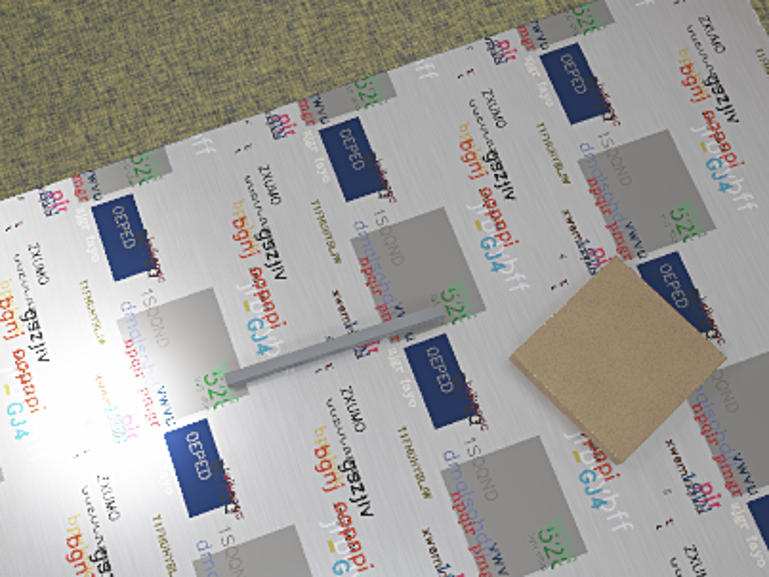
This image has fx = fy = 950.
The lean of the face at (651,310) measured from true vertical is 90°.
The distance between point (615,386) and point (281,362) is 31.2 cm.
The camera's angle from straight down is 17°.
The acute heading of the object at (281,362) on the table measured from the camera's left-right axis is 19°.
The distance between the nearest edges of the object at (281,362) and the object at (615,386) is 7.3 cm.
